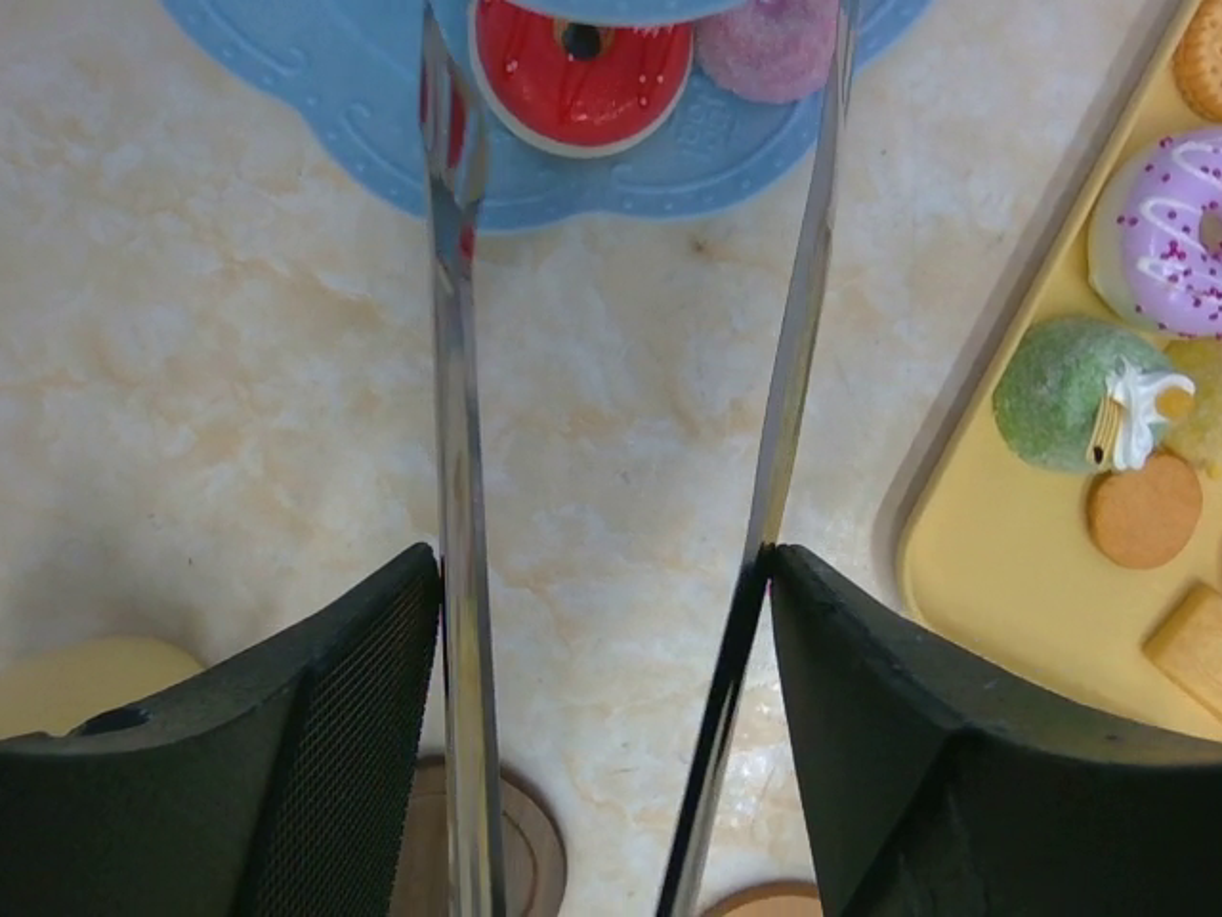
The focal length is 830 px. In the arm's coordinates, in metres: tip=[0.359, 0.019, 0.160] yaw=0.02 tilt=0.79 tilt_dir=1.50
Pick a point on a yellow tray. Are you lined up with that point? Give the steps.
Yellow tray: pixel (1011, 583)
Spot straight below the gripper: (565, 481)
Gap right in the picture ≈ 0.166 m
Gap up in the picture ≈ -0.039 m
Picture right, in the arm's axes = (cos(yaw), sin(yaw)) = (cos(0.02), sin(0.02)) = (1.000, 0.020)
Picture up, in the arm's axes = (-sin(yaw), cos(yaw)) = (-0.020, 1.000)
Move = gap right · picture right + gap up · picture up = 0.166 · (1.000, 0.020) + (-0.039) · (-0.020, 1.000) = (0.167, -0.036) m
Goal = tip + move = (0.359, 0.019) + (0.167, -0.036) = (0.526, -0.017) m
Distance to move = √(0.167² + (-0.036)²) = 0.171 m
Lined up (within 0.02 m)? 0.171 ≥ 0.02, so no
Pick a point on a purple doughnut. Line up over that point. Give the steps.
Purple doughnut: pixel (762, 48)
Spot straight below the gripper: (565, 481)
Gap right in the picture ≈ 0.057 m
Gap up in the picture ≈ 0.134 m
Picture right, in the arm's axes = (cos(yaw), sin(yaw)) = (cos(0.02), sin(0.02)) = (1.000, 0.020)
Picture up, in the arm's axes = (-sin(yaw), cos(yaw)) = (-0.020, 1.000)
Move = gap right · picture right + gap up · picture up = 0.057 · (1.000, 0.020) + 0.134 · (-0.020, 1.000) = (0.054, 0.135) m
Goal = tip + move = (0.359, 0.019) + (0.054, 0.135) = (0.413, 0.154) m
Distance to move = √(0.054² + 0.135²) = 0.145 m
Lined up already (within 0.02 m)? 0.145 ≥ 0.02, so no
